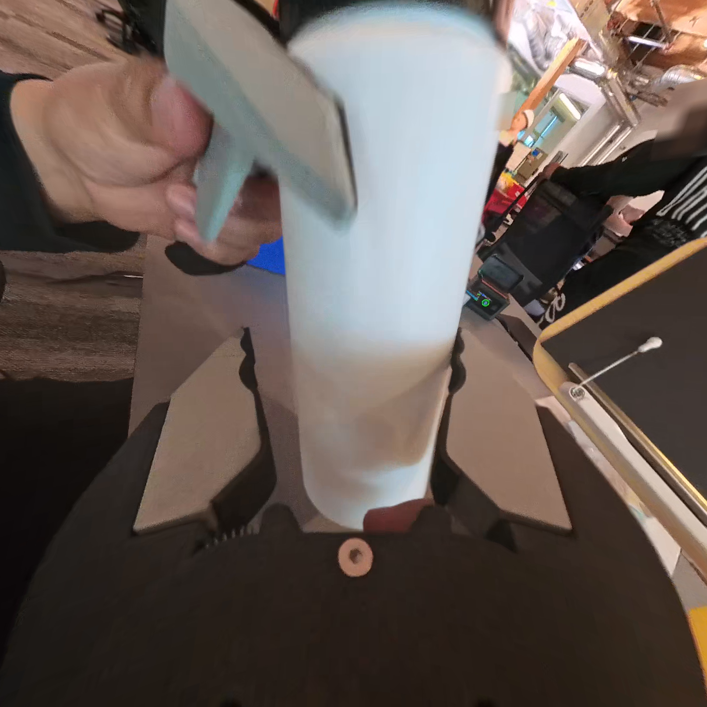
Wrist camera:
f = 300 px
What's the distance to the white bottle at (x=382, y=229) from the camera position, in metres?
0.076 metres
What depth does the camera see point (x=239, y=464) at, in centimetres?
6.9 centimetres
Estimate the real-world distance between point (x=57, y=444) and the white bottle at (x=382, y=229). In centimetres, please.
34.8 centimetres
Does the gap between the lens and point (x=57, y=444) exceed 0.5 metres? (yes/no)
No
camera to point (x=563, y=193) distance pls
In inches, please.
54.6 inches
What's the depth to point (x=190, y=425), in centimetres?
7.9 centimetres
